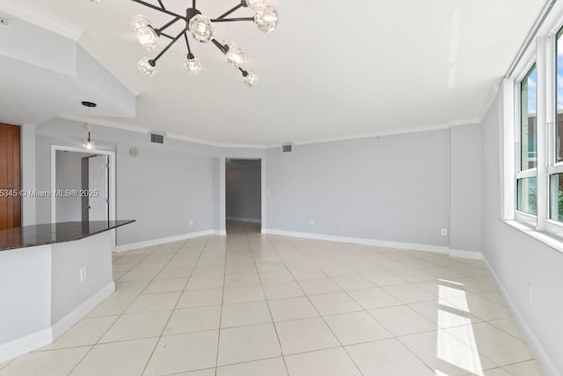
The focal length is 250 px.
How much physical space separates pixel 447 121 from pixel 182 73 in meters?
4.41

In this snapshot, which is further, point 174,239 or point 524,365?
point 174,239

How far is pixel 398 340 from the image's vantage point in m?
1.98

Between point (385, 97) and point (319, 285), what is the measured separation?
2.68 m

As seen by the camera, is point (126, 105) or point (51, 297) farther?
point (126, 105)

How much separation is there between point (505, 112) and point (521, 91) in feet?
0.77

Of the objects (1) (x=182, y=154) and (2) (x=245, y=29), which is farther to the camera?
(1) (x=182, y=154)

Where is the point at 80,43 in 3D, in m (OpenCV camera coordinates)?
(-1.68, -1.20, 2.24)

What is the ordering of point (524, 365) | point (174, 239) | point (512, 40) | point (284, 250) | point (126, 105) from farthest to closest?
point (174, 239) > point (284, 250) > point (126, 105) > point (512, 40) > point (524, 365)

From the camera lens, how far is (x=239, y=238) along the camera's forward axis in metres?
6.56

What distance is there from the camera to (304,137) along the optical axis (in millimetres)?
6005

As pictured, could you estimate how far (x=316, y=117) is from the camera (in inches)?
174

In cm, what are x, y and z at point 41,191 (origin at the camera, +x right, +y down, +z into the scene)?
(-371, 6, 412)

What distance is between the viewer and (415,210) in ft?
16.4

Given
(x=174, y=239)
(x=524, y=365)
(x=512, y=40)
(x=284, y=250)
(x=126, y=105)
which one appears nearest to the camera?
(x=524, y=365)

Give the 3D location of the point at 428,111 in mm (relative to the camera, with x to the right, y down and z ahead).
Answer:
(2382, -1228, 4006)

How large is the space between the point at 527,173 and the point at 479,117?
2.23 meters

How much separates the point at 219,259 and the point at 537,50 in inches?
186

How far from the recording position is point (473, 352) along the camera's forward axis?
1.79m

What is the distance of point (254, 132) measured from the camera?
18.2 feet

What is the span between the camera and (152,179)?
226 inches

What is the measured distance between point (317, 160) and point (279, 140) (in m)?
1.09

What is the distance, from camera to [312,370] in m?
1.67
